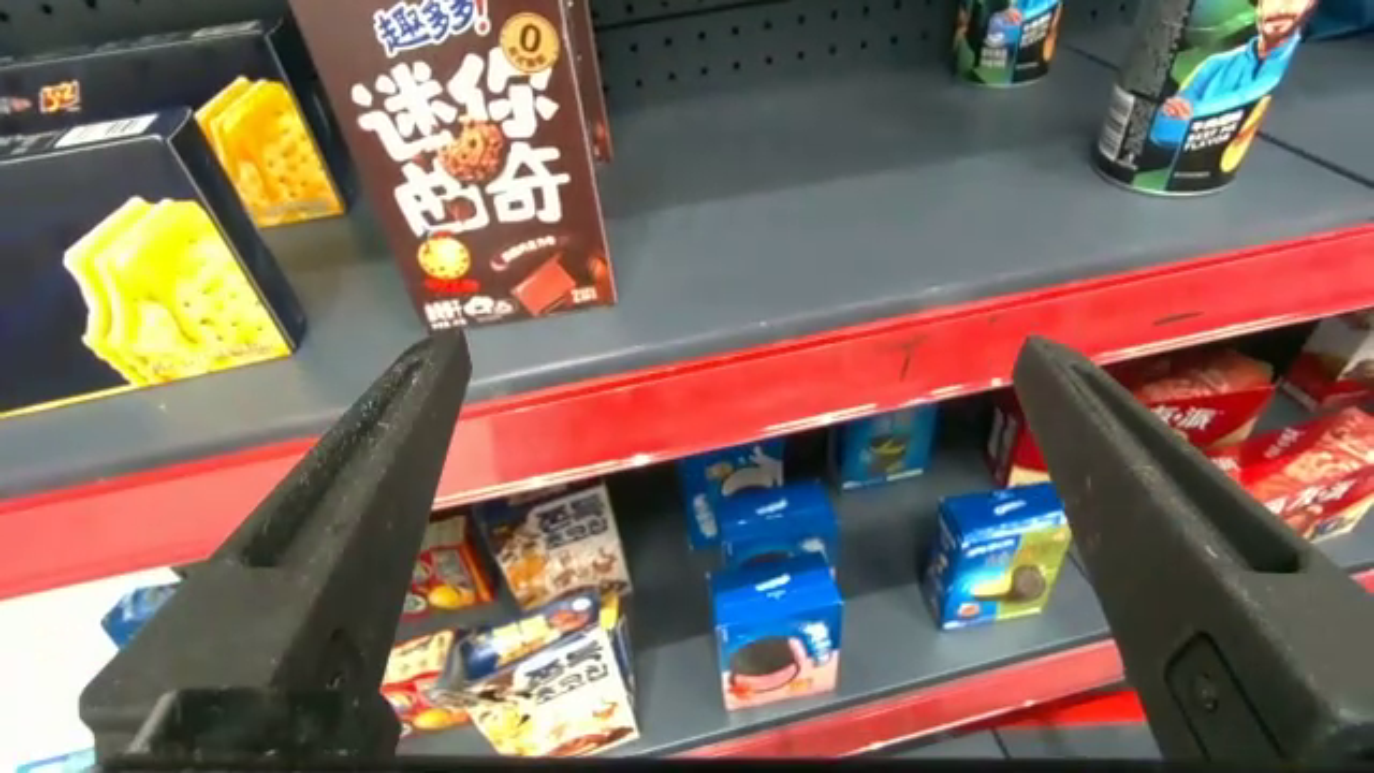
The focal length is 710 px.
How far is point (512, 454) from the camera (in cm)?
29.4
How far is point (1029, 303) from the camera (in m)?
0.32
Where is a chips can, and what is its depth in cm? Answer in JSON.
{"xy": [1214, 46], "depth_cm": 31.6}
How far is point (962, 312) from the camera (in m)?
0.31
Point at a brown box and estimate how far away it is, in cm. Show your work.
Pixel: (451, 78)
Endpoints: (360, 167), (585, 130)
Size in the image = √((585 − 360)² + (167 − 130)²) = 228 px
Real size ≈ 8.5 cm
Distance from the camera = focal length × real size ÷ size in the image = 710 × 8.5 ÷ 228 = 26.5 cm
